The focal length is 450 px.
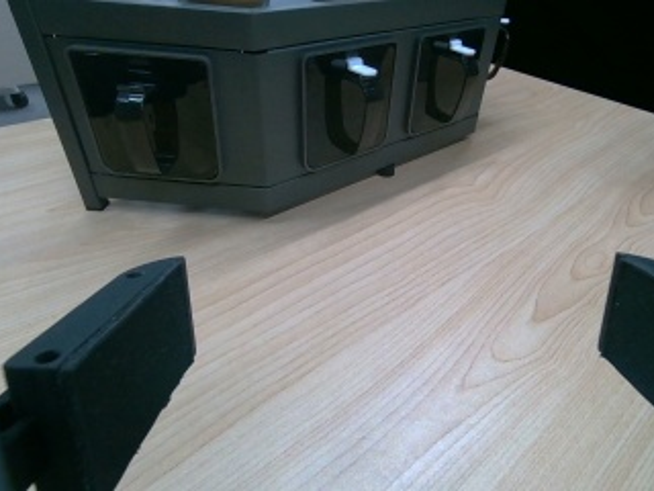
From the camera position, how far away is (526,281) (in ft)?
1.110

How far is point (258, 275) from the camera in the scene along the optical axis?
33.0 cm

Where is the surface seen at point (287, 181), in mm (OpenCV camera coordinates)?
(-32, -52, 364)

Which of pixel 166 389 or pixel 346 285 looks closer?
pixel 166 389

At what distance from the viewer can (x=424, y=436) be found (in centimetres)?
23.2

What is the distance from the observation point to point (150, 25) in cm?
29.5

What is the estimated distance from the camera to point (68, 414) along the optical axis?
0.237 ft

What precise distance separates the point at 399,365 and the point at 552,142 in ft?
1.437

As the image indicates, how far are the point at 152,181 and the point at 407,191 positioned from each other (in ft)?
0.770

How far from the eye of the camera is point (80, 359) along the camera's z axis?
0.074m

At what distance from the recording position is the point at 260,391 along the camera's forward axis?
251 mm

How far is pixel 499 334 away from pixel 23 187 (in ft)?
1.386

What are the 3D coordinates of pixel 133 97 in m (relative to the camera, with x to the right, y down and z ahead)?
(-0.131, -0.101, 0.309)

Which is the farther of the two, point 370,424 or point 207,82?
point 207,82

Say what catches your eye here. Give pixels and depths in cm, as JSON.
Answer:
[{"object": "dark grey rack", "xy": [266, 93], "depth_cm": 31.2}]

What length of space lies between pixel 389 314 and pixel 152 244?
0.193 m

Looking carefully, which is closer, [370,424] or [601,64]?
[370,424]

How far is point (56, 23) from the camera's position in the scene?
0.306 metres
